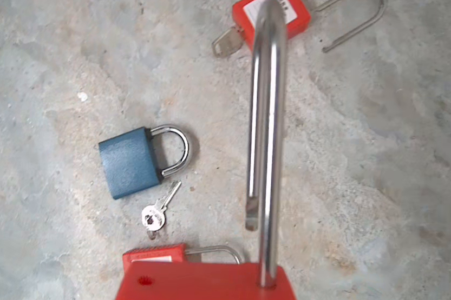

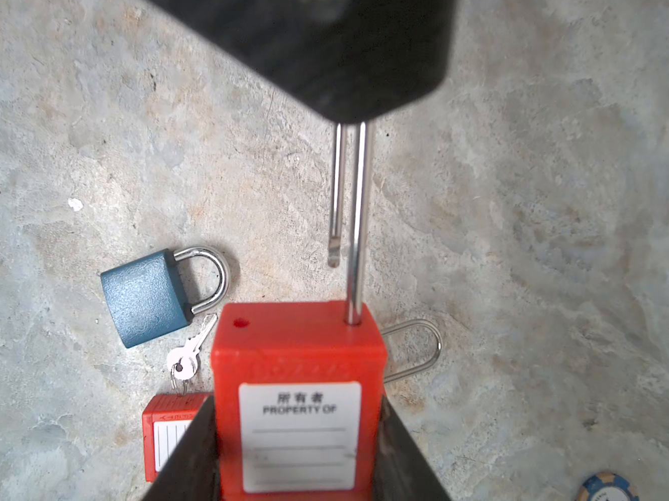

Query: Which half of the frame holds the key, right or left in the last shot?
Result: Left
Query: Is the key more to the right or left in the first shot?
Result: Left
